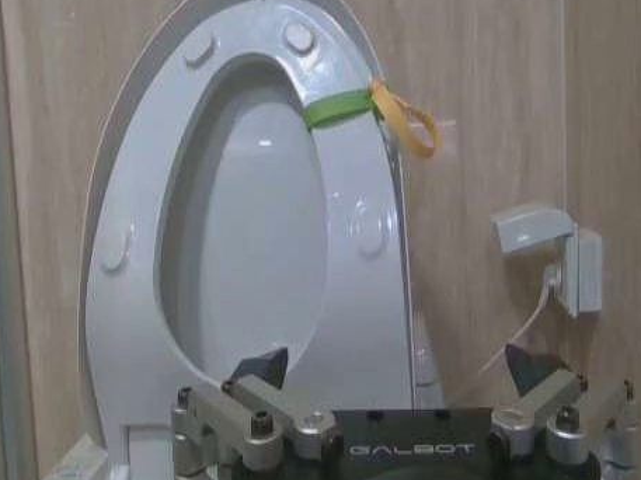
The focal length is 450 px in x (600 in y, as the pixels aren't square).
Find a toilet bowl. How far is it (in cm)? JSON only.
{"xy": [244, 229], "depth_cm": 58.1}
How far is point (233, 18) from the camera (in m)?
0.60
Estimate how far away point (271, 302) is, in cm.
57.2
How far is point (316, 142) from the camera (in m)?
0.54
